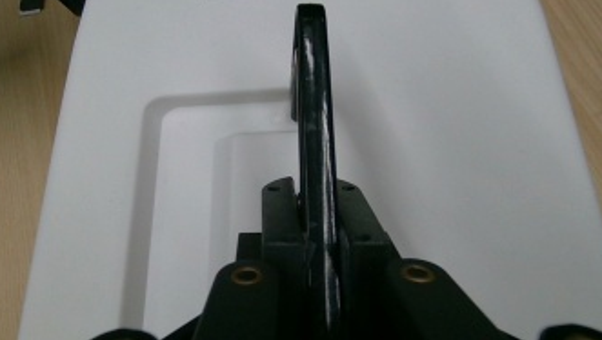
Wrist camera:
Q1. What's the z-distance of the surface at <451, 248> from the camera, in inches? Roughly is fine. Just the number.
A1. 6

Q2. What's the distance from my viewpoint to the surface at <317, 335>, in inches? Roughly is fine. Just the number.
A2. 3

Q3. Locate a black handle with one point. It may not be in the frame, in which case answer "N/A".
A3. <313, 119>

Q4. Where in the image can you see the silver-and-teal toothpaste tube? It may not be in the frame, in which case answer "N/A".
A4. N/A

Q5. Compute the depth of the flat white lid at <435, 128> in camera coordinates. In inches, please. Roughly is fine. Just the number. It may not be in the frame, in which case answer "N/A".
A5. 7

